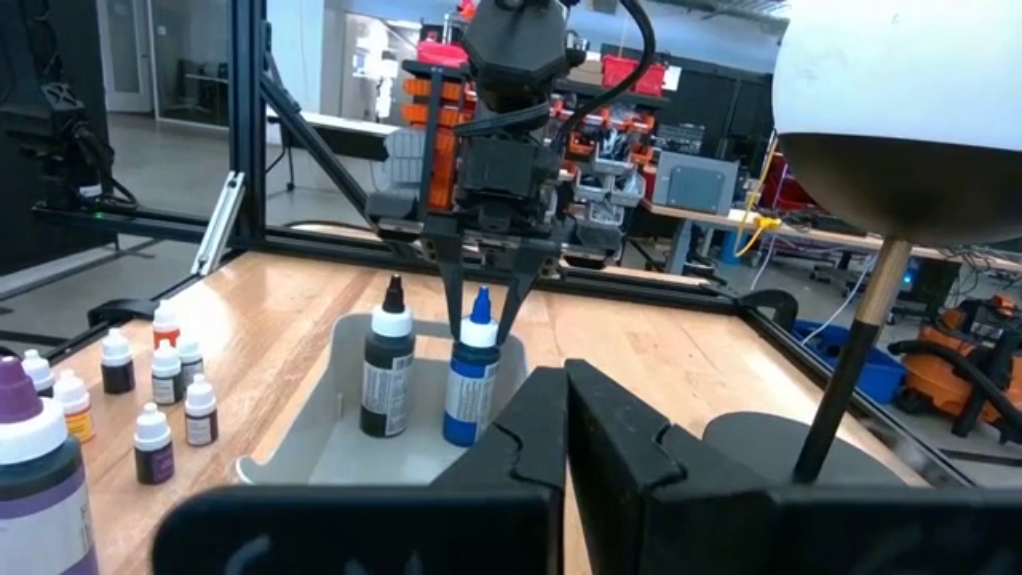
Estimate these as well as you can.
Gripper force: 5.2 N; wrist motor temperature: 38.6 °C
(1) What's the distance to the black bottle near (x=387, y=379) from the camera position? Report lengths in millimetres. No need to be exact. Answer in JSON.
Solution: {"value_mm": 358}
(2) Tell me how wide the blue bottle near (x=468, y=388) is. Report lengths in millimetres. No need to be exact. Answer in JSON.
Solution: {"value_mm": 33}
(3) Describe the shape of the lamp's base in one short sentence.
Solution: The lamp's base is a flat, round disc.
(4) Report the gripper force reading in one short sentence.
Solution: The gripper force is 5.2 N.
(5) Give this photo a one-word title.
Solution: Workshop
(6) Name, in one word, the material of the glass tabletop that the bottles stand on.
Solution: Wood
